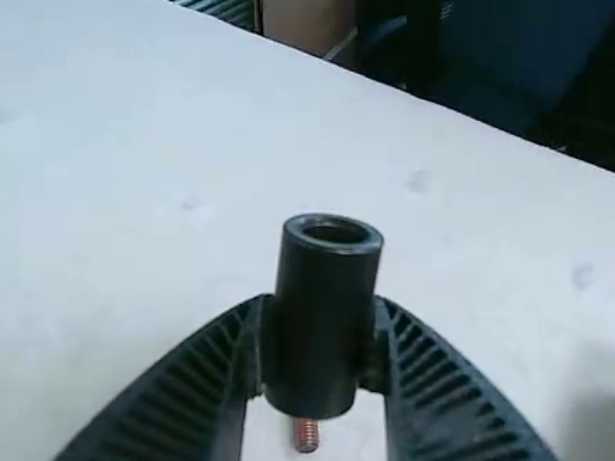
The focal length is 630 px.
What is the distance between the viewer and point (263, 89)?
0.498m

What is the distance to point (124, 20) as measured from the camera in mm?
556

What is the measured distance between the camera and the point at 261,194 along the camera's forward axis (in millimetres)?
398

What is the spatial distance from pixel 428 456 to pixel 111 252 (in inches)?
11.09

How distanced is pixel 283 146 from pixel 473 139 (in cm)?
14.9

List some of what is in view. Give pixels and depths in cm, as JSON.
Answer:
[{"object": "sleeve", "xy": [328, 311], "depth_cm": 11.8}]

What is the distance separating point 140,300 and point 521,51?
1.128 feet

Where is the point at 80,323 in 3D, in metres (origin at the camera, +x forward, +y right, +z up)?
(0.304, -0.105, -0.043)

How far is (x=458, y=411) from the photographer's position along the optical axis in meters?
0.096

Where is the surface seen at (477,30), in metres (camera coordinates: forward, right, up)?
(0.499, 0.136, 0.160)

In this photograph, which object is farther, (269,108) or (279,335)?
(269,108)

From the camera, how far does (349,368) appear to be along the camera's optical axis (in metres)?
0.124

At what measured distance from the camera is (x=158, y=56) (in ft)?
1.691

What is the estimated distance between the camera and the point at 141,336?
30.3 centimetres

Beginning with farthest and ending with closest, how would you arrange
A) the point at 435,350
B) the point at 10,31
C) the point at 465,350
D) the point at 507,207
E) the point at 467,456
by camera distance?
the point at 10,31 > the point at 507,207 > the point at 465,350 > the point at 435,350 > the point at 467,456

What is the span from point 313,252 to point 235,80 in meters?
0.410

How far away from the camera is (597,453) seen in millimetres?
282

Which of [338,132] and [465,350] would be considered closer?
[465,350]
